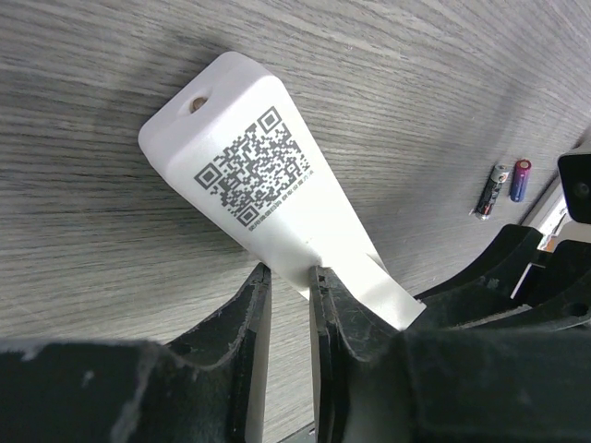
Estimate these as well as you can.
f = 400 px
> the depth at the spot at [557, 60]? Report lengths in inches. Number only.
9.5
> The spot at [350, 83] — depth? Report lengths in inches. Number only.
5.4
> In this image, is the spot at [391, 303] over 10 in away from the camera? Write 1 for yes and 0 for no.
0
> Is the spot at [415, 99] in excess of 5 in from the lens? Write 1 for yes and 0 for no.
1
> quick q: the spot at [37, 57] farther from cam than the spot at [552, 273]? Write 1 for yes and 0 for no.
0
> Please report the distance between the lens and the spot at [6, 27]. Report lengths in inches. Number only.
2.9
